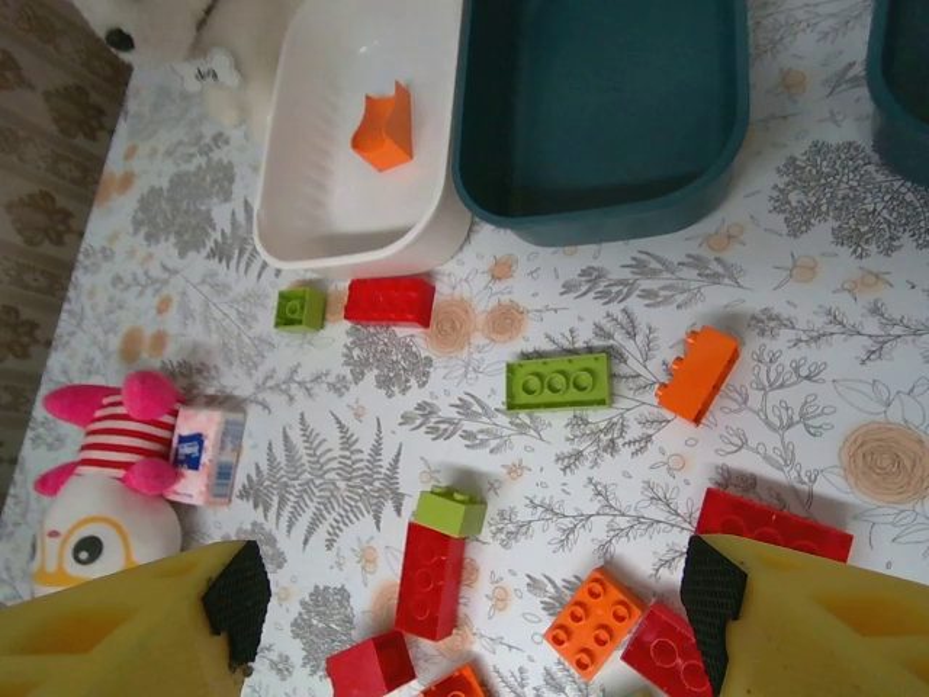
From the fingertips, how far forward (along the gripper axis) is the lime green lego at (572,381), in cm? The lime green lego at (572,381): 22.8 cm.
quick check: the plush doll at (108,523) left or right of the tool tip Left, no doubt.
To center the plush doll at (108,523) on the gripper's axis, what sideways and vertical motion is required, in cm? To center the plush doll at (108,523) on the tool axis, the gripper moves 26.6 cm to the left and 22.1 cm down.
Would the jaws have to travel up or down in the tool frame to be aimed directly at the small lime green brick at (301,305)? Shift down.
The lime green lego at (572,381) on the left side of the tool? no
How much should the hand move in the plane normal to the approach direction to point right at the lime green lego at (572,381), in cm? Move 6.2 cm to the right and 8.9 cm down.
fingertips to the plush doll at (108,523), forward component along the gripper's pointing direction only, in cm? 25.4 cm.
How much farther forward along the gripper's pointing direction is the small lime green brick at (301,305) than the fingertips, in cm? I'd say 34.1 cm.
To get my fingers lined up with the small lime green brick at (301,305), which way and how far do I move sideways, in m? Estimate: 0.128 m to the left.
